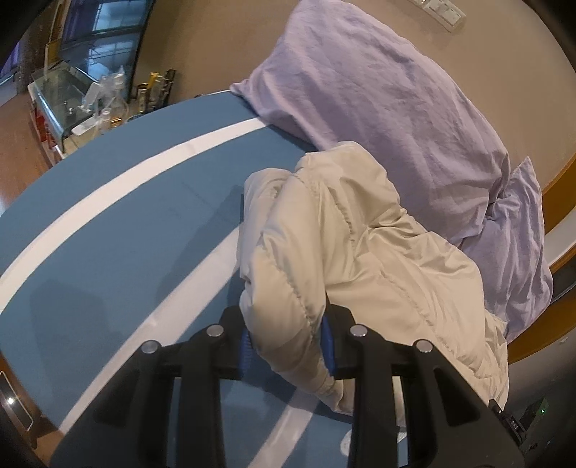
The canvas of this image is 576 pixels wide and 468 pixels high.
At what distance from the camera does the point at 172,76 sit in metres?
0.541

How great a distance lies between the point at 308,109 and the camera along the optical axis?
0.343 meters

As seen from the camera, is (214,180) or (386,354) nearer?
(386,354)

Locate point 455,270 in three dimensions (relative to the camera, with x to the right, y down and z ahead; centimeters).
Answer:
(21.4, 4.5, 21.8)

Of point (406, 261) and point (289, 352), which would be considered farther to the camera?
point (406, 261)

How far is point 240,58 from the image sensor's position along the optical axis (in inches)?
19.20

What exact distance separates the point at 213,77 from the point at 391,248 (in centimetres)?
70.4

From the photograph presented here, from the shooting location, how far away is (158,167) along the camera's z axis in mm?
207

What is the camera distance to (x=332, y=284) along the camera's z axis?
151 millimetres

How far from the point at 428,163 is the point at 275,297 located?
15.29 inches

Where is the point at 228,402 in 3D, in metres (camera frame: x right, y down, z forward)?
(-0.043, 0.125, 0.127)

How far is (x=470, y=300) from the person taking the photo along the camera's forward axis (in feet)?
0.643

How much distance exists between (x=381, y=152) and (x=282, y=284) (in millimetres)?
348

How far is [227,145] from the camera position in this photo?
0.281 metres

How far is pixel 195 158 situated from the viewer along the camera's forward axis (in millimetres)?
240

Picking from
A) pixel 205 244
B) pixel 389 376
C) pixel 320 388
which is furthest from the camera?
pixel 205 244

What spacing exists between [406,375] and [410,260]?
0.597ft
